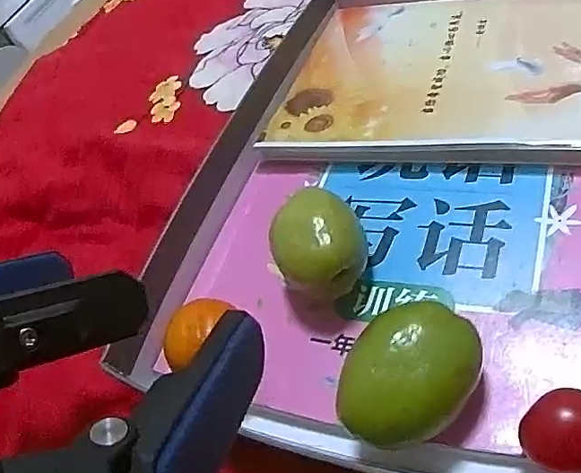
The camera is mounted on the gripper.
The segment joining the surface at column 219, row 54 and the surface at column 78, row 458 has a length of 36cm.
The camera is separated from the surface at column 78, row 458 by 8cm.
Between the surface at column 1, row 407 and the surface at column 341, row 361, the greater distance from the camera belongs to the surface at column 1, row 407.
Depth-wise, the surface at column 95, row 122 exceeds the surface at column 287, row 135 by 11cm.
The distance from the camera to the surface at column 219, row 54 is 40cm.
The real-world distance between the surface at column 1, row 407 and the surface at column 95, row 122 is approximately 22cm.
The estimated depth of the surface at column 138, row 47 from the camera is 47cm.
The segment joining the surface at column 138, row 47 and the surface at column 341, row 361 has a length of 36cm.
